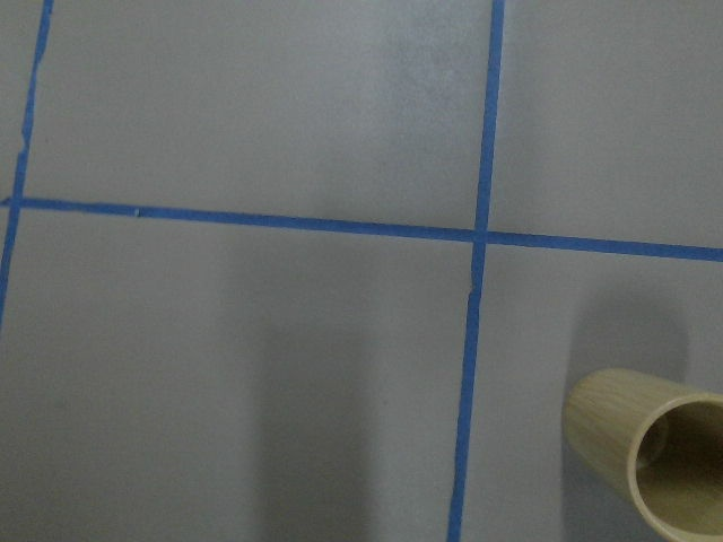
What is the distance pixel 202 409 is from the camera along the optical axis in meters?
0.424

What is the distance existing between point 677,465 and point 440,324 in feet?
0.622

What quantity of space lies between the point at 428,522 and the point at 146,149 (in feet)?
1.257

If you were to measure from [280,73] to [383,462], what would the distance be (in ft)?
1.085

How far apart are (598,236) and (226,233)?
29.9 centimetres

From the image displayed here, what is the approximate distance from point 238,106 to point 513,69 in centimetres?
23.1

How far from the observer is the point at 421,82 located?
0.433m

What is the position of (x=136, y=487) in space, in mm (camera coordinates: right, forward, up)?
(-184, 423, -177)

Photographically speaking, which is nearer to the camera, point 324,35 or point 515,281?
point 515,281

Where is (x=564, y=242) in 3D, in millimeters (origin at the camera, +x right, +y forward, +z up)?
(158, 409, 21)

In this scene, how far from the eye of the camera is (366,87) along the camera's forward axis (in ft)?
1.433

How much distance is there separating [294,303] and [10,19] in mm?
373

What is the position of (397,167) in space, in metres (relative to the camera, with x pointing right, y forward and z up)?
(0.028, 0.427, 0.083)

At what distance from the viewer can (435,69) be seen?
43.3 centimetres

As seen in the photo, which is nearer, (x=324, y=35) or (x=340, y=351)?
(x=340, y=351)

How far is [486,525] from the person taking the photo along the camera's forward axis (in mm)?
396

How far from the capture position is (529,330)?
0.406 meters

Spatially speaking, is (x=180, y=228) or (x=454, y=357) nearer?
(x=454, y=357)

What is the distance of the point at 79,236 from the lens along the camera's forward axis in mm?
448

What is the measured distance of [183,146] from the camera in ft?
1.465

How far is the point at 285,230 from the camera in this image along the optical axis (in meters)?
0.431
